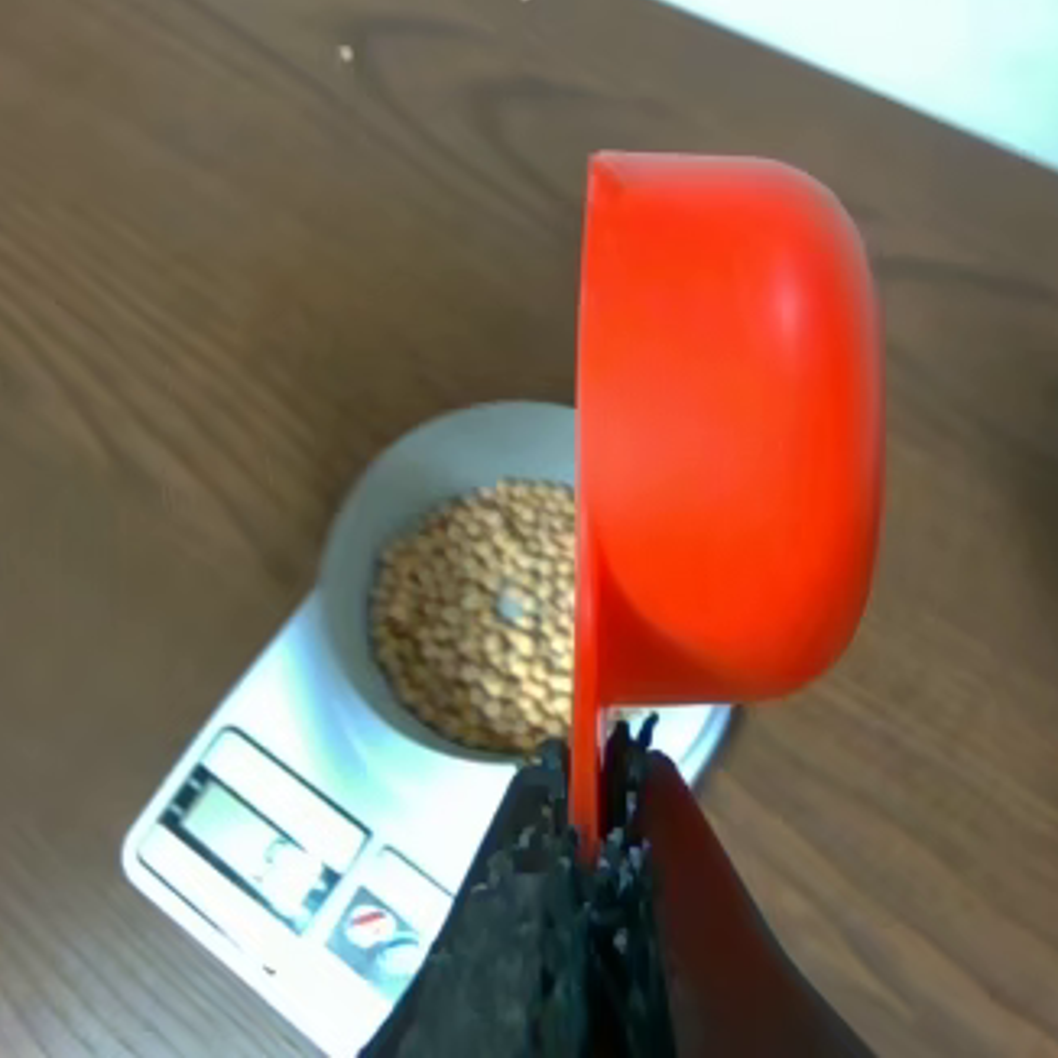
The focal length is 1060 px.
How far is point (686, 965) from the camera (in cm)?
6.1
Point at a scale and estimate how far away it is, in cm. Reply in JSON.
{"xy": [303, 842], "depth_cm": 35.9}
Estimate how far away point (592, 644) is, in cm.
9.1
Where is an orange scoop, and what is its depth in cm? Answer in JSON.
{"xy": [728, 387], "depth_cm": 9.3}
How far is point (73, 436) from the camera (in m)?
0.46
